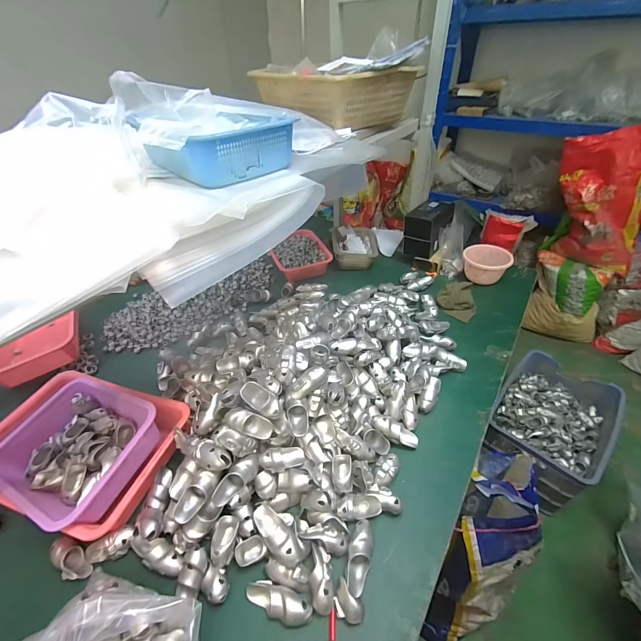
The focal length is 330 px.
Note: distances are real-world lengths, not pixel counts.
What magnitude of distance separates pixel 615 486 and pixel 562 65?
189.3 cm

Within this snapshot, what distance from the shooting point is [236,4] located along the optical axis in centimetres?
205.1

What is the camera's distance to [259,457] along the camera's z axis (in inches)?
22.46

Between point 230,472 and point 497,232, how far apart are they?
179.5cm

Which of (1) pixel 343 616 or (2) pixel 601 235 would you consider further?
(2) pixel 601 235

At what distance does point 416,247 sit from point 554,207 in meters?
1.139

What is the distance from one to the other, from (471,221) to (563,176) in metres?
0.522

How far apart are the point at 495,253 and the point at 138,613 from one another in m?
1.192

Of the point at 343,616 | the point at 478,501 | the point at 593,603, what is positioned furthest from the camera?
the point at 593,603

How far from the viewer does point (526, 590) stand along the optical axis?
1066 mm

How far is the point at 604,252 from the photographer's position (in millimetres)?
1569

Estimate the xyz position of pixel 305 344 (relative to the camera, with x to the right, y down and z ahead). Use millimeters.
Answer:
(-32, 52, 699)

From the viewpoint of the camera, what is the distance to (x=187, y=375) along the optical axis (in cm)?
69.7

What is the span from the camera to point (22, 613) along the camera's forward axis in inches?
20.39

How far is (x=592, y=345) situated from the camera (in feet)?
5.966

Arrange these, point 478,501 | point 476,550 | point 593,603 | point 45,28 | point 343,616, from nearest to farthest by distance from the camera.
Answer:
point 343,616 < point 476,550 < point 478,501 < point 593,603 < point 45,28

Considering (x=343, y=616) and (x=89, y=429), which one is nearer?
(x=343, y=616)

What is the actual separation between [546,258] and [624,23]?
3.453 ft

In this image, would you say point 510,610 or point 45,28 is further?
point 45,28

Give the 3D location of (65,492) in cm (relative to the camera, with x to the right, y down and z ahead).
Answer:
(-45.0, 30.4, 57.5)

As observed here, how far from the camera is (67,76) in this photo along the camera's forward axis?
152.2cm

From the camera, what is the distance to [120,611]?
387 mm

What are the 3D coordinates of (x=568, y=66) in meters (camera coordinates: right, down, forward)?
(1.203, -1.230, 1.579)
